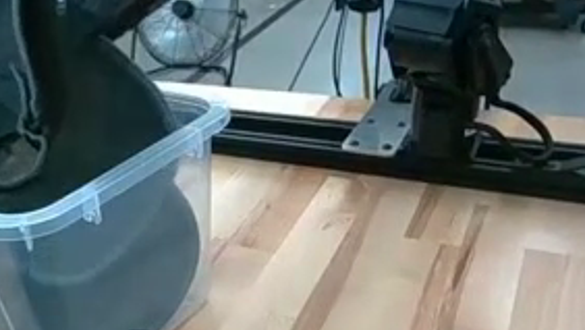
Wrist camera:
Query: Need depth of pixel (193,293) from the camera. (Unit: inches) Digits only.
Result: 18.9
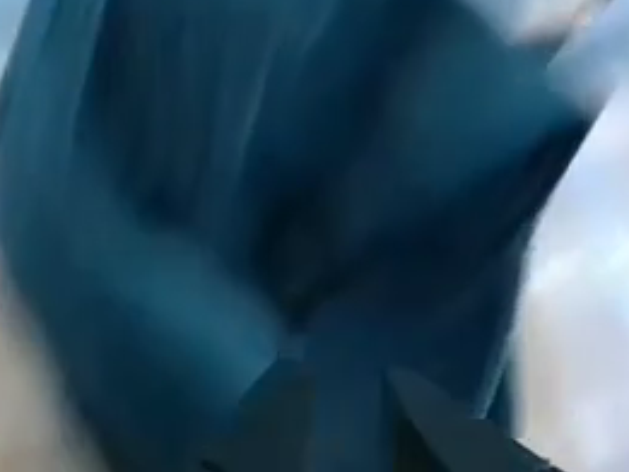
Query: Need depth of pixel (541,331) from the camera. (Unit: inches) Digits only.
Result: 17.9
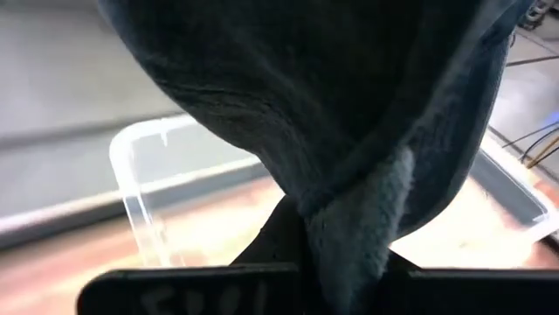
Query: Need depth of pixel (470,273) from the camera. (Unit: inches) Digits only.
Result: 1.4
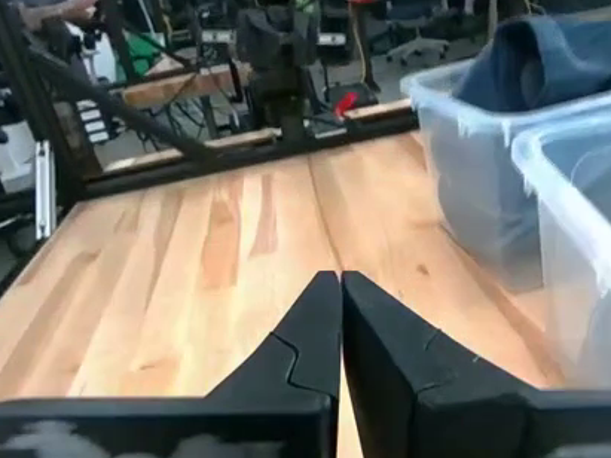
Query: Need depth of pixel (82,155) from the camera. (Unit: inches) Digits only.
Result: 30.5
